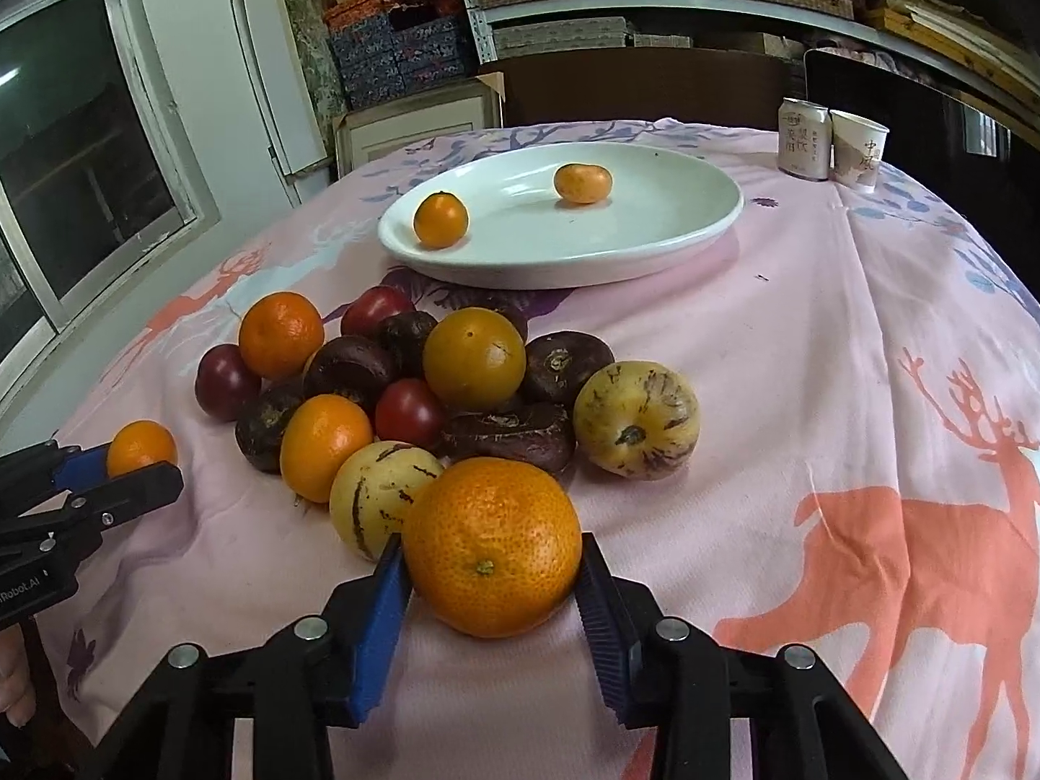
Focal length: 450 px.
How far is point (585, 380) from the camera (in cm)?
16.2
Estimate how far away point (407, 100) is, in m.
1.103
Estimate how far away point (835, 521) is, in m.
0.113
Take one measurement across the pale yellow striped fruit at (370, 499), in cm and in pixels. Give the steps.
True size ≈ 3.8 cm
Endpoints: (341, 540), (409, 444)
Size in pixels = √((409 − 341)² + (540 − 444)²) = 118 px
